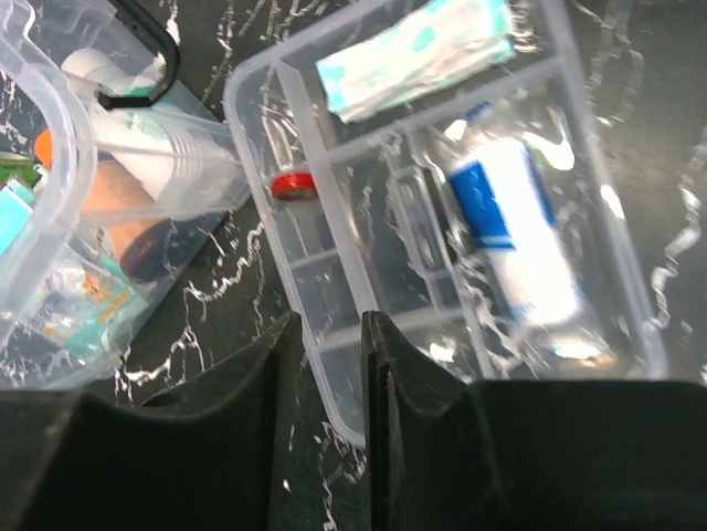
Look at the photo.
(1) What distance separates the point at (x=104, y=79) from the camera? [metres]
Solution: 0.223
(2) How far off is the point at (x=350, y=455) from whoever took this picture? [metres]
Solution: 0.259
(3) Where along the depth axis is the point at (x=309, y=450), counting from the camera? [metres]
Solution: 0.267
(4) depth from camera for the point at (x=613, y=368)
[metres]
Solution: 0.206
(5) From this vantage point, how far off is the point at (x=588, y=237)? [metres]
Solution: 0.200
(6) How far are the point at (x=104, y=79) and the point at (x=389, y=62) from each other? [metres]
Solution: 0.147
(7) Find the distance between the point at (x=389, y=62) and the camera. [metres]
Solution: 0.203
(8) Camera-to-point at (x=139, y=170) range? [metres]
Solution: 0.214
